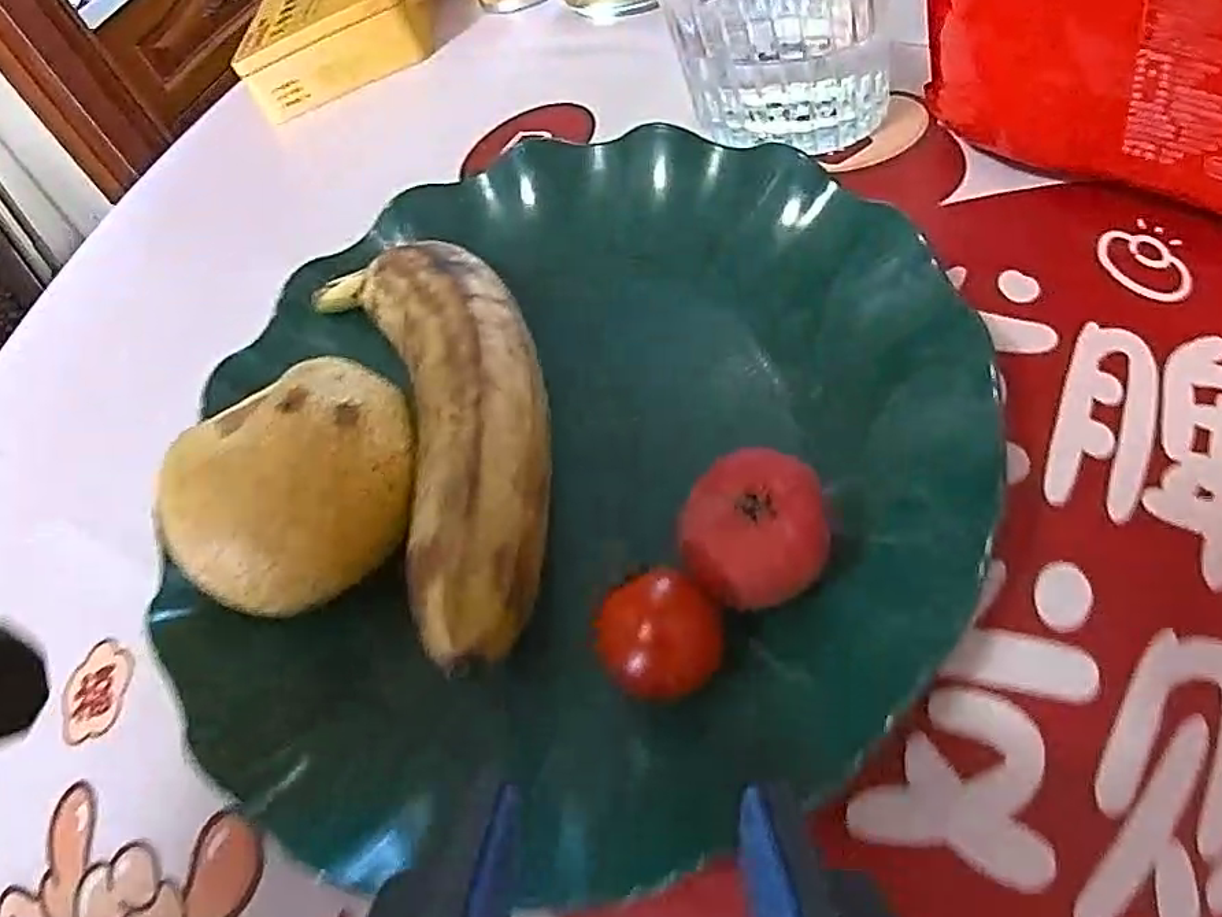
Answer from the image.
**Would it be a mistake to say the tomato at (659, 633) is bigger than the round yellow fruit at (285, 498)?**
yes

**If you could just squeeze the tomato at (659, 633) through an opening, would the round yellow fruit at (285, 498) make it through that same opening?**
no

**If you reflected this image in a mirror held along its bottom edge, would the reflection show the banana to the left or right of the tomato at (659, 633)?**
left

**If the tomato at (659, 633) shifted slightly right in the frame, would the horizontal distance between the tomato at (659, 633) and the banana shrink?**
no

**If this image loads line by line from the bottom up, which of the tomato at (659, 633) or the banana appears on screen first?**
the tomato

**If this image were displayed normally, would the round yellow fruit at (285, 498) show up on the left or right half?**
left

